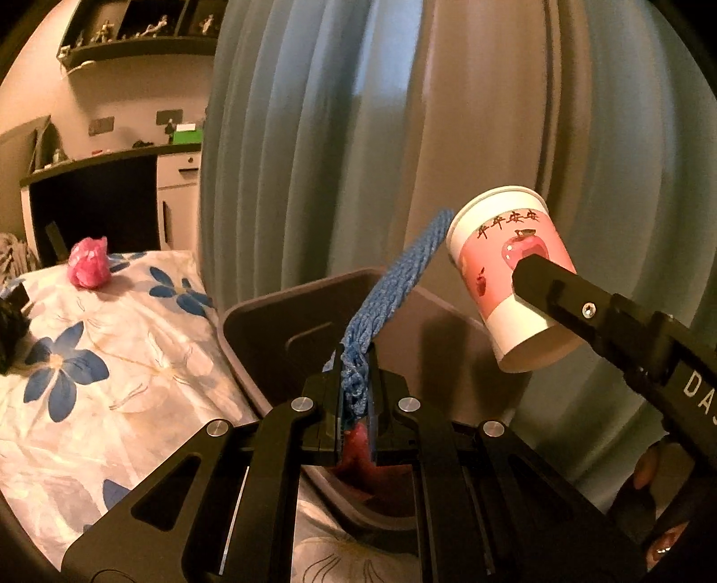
- Could you check which is nearer to the camera, the dark bin @ (269, 341) or pixel (422, 247)?
- pixel (422, 247)
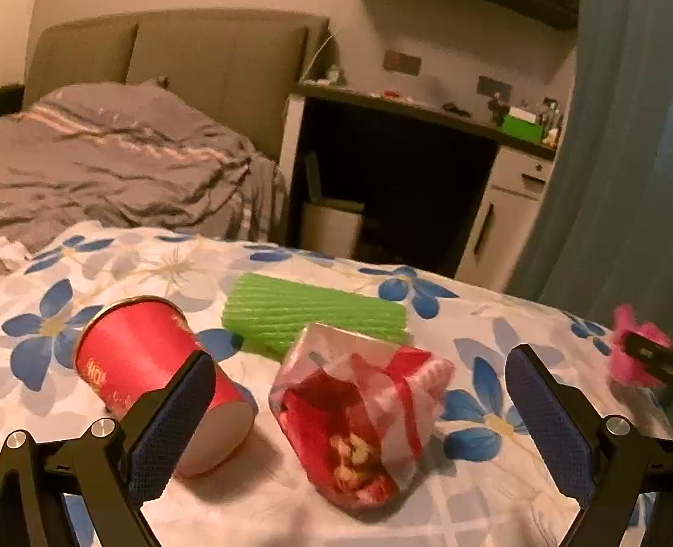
- Could you check which is nearer to the camera, the grey cover @ (98, 160) or the red paper cup @ (152, 367)?
- the red paper cup
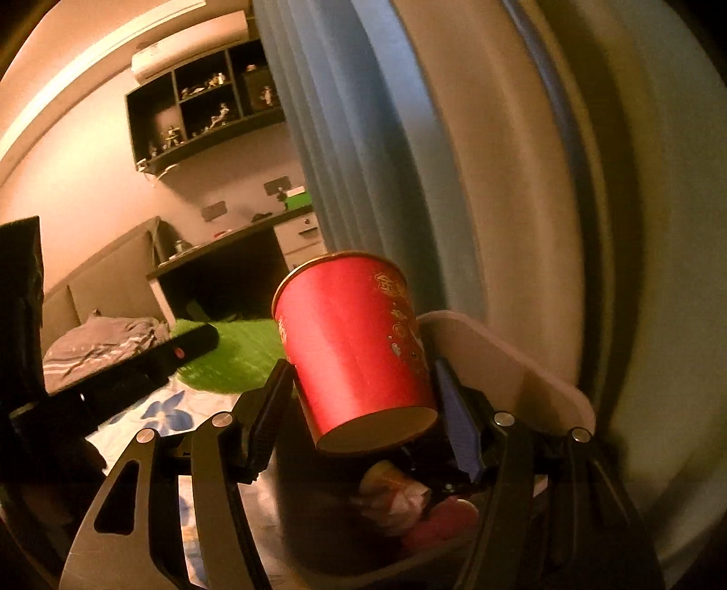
- Could you check which is nearer to the camera, the trash bin @ (509, 363) or the red cup @ (359, 354)?
- the red cup
